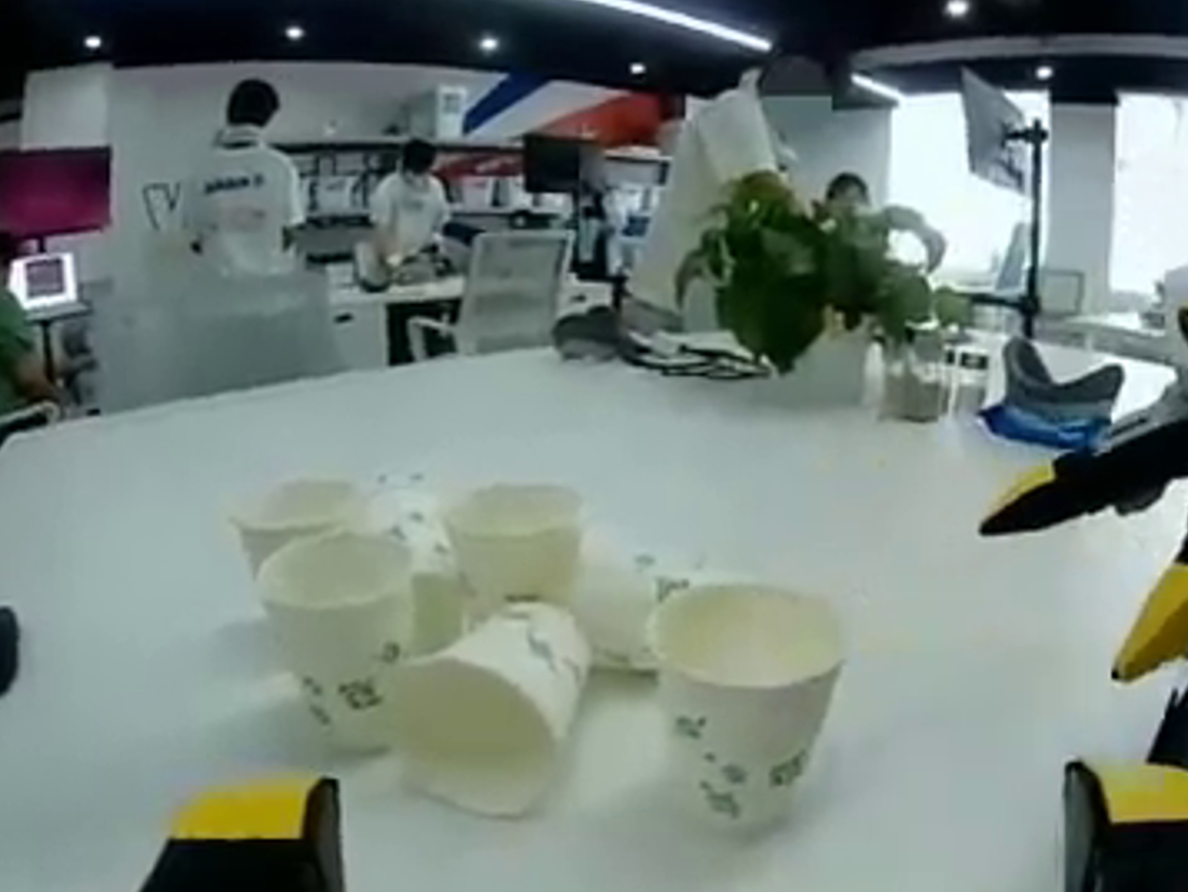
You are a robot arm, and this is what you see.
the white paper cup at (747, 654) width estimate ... 5.7 centimeters
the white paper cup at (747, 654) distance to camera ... 27.0 centimeters
